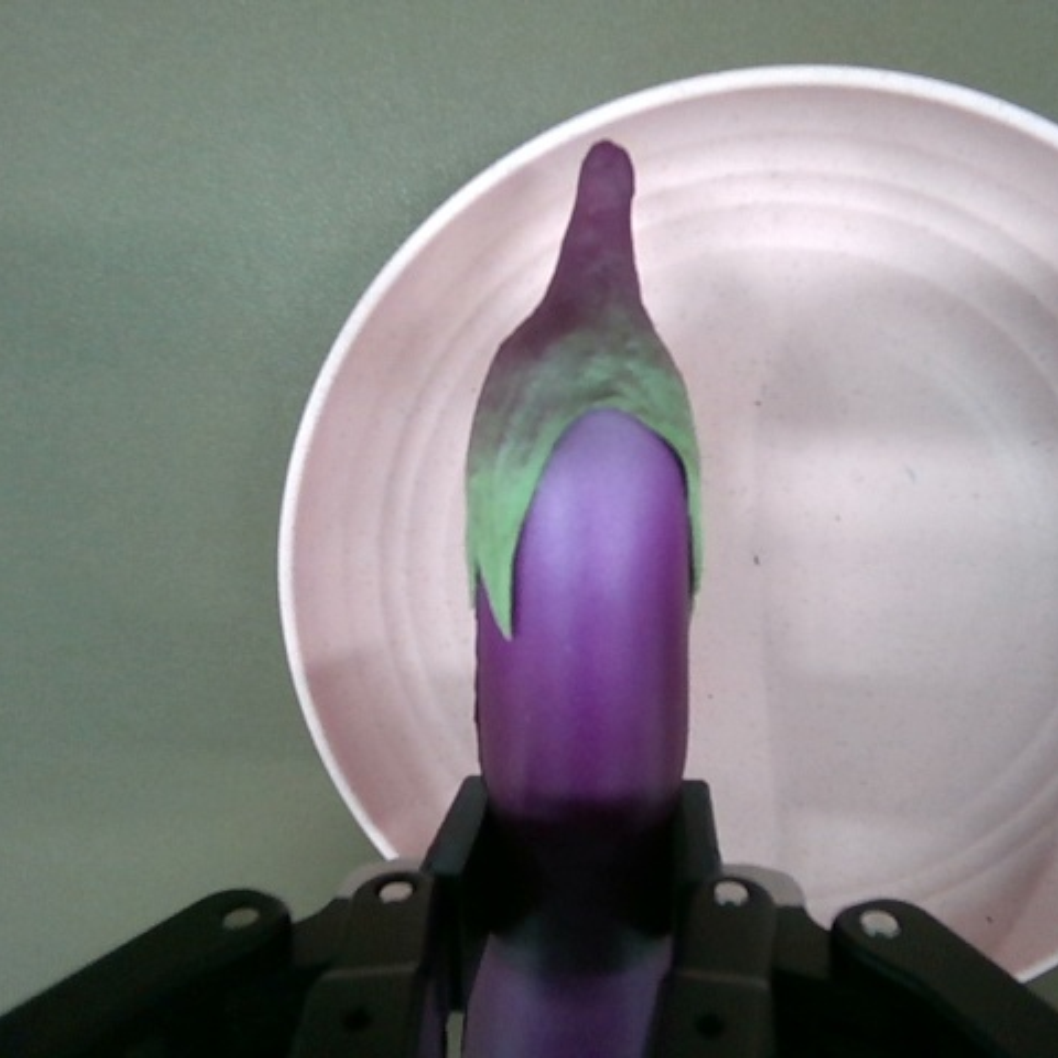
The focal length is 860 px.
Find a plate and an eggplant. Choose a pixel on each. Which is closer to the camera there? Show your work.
Plate: pixel (999, 616), depth: about 18.1 cm
Eggplant: pixel (583, 450), depth: about 11.6 cm
Depths: 11.6 < 18.1
Closer to the camera: eggplant
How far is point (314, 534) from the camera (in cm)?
17.1
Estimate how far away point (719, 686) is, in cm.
18.9
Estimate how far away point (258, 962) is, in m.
0.105
